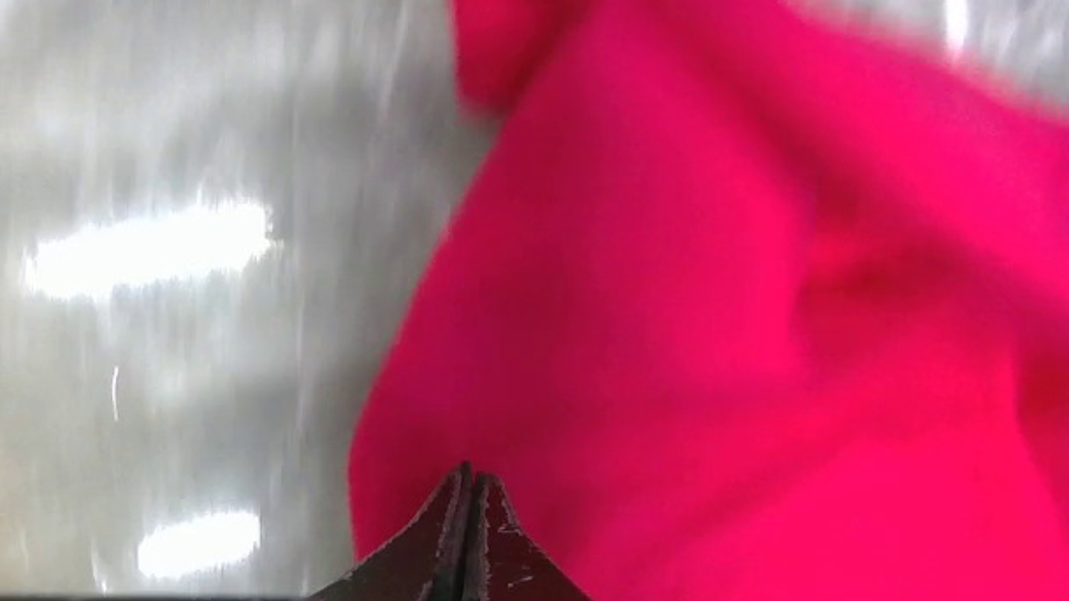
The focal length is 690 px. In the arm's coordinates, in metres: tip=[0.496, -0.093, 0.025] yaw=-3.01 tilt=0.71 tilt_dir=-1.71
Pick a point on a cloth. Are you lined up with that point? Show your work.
Cloth: pixel (739, 313)
Going straight down, the gripper lands at: (471, 478)
Gap right in the picture ≈ 0.058 m
Gap up in the picture ≈ 0.037 m
Picture right, in the arm's axes = (cos(yaw), sin(yaw)) = (cos(-3.01), sin(-3.01)) = (-0.991, -0.131)
Picture up, in the arm's axes = (-sin(yaw), cos(yaw)) = (0.131, -0.991)
Move = gap right × picture right + gap up × picture up = 0.058 × (-0.991, -0.131) + 0.037 × (0.131, -0.991) = (-0.053, -0.044) m
New position = tip + move = (0.496, -0.093) + (-0.053, -0.044) = (0.443, -0.137) m
Length of the move = √((-0.053)² + (-0.044)²) = 0.069 m
Lined up (within 0.02 m)? 0.069 ≥ 0.02, so no
